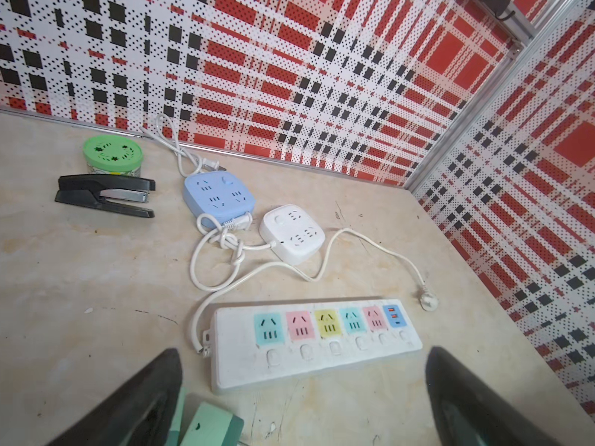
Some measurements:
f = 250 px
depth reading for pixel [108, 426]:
0.063 m
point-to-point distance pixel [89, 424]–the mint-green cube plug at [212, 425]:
0.205 m
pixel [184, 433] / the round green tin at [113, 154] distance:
0.332 m
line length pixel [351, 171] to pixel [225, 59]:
0.450 m
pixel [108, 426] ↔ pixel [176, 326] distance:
0.255 m
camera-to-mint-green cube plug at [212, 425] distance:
0.225 m
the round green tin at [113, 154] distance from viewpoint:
0.355 m
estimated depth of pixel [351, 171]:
0.776 m
